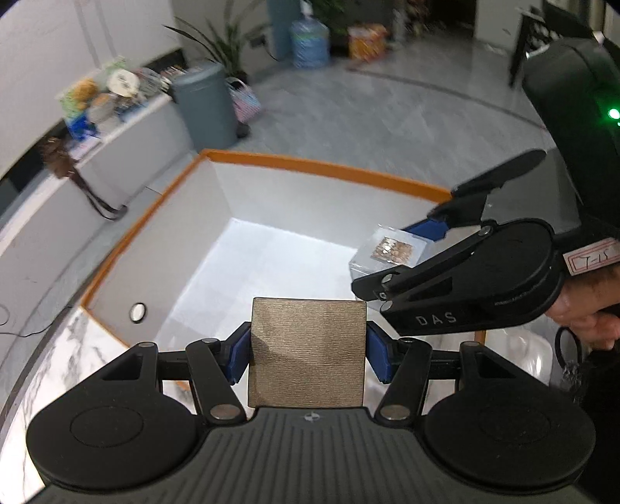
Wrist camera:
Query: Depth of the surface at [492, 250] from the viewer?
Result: 99 mm
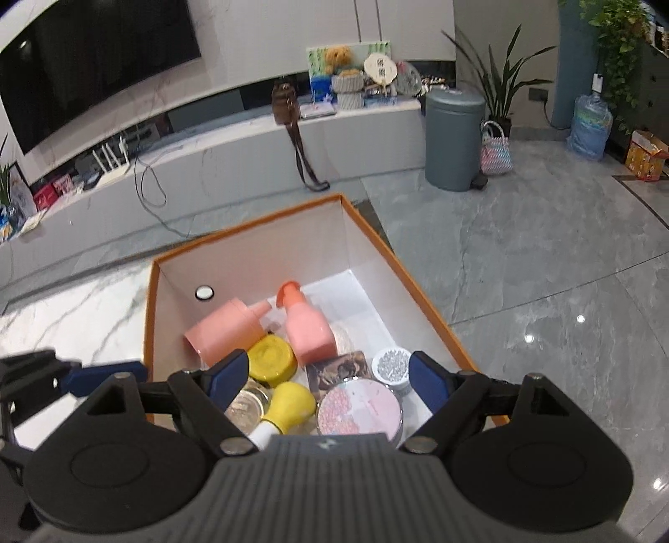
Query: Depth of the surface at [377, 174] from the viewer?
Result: 1355 mm
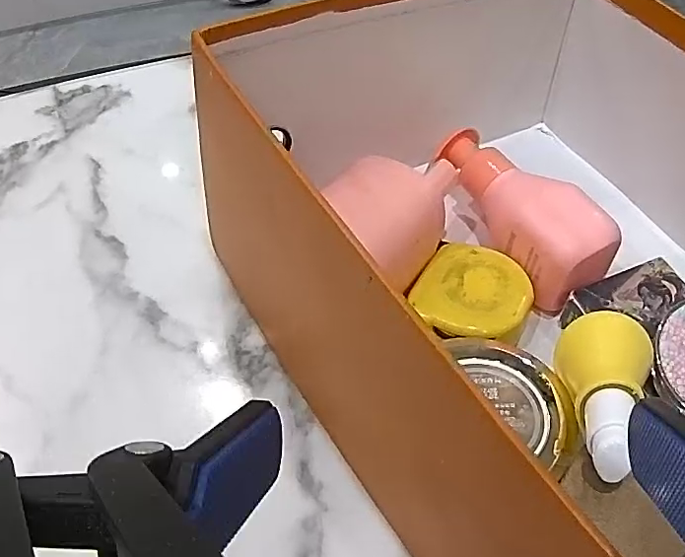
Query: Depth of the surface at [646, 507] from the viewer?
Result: 221 mm
